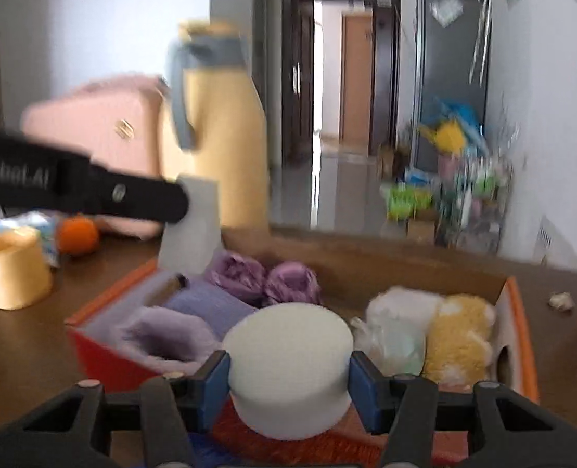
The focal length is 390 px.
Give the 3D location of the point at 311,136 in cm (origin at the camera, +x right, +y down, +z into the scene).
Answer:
(27.9, -118.3, 456.9)

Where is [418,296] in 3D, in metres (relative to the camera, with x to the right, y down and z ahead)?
(0.117, 0.056, 0.334)

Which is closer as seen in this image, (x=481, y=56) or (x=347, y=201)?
(x=481, y=56)

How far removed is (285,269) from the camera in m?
0.387

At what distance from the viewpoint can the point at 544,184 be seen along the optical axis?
127.1cm

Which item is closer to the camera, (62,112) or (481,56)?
(62,112)

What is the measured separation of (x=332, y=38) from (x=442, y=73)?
2.322m

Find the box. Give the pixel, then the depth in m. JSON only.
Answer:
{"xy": [522, 324], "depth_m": 0.255}

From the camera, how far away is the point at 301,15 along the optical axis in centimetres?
391.7

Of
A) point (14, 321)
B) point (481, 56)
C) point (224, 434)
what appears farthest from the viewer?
point (481, 56)

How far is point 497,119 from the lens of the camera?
2118mm

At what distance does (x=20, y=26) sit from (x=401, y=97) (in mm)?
4280

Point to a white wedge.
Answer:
(192, 231)

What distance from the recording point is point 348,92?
4.613 meters

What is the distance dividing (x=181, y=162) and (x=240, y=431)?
0.323 meters

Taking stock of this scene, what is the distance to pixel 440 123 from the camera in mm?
2538

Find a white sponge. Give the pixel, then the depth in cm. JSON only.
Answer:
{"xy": [288, 360], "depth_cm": 12.1}

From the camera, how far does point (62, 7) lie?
8.699 feet

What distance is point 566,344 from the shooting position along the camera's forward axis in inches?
13.00

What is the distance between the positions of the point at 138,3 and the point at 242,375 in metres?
3.221
